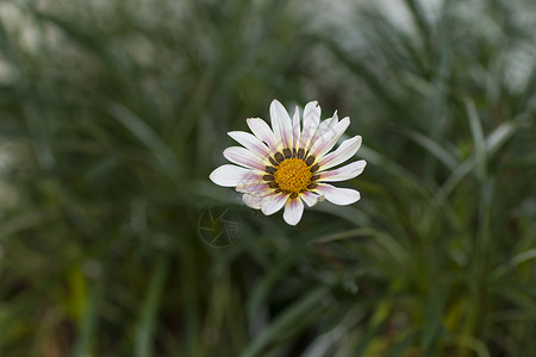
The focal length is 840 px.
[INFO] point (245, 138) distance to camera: 412 mm
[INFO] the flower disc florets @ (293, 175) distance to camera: 382 mm
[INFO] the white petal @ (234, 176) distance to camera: 393 mm
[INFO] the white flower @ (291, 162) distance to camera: 386 mm
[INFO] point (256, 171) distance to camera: 395 mm
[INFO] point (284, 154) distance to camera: 393 mm
